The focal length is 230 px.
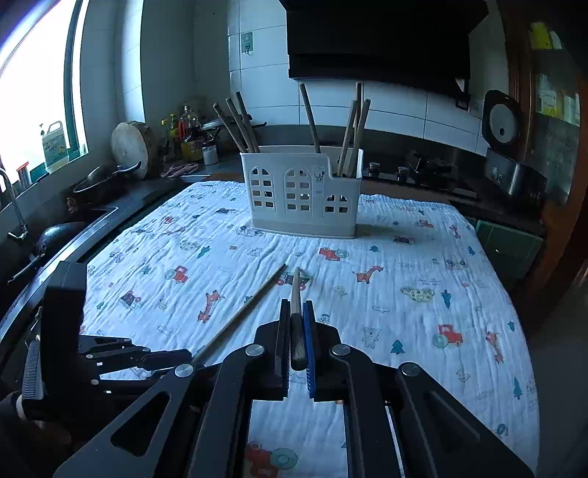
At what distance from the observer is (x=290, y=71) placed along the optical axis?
0.847m

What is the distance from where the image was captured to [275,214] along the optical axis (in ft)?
1.248

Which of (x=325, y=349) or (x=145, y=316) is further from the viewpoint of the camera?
(x=145, y=316)

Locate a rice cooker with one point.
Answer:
(504, 147)

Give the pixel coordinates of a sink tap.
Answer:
(15, 206)

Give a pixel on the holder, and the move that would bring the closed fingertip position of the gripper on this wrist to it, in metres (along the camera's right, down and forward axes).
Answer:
(301, 191), offset (0.012, -0.127, 0.214)

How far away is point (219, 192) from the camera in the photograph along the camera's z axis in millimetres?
578

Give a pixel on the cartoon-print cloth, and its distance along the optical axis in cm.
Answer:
[404, 331], 22.3 cm

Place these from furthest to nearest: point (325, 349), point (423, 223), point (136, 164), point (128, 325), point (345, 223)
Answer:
1. point (136, 164)
2. point (423, 223)
3. point (345, 223)
4. point (128, 325)
5. point (325, 349)

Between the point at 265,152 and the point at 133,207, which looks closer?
the point at 265,152

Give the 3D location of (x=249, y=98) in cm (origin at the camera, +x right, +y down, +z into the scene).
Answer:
(-24.0, -83.5, 103.1)

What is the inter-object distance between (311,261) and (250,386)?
266 mm

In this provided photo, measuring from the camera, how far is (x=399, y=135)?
0.928 meters

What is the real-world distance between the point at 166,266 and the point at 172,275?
3.0 cm

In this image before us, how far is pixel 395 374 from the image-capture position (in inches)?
2.60

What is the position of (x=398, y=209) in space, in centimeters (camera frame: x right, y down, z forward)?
(23.9, -9.2, 46.9)

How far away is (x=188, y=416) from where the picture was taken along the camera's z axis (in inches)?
1.93

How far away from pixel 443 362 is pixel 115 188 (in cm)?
115.3

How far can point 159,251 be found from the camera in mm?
363

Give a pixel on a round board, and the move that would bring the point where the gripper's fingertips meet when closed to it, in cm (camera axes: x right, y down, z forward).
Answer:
[131,147], offset (-71.2, -48.6, 59.9)

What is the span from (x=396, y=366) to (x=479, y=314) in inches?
6.14

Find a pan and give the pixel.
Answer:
(99, 182)

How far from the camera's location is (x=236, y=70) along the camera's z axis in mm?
935
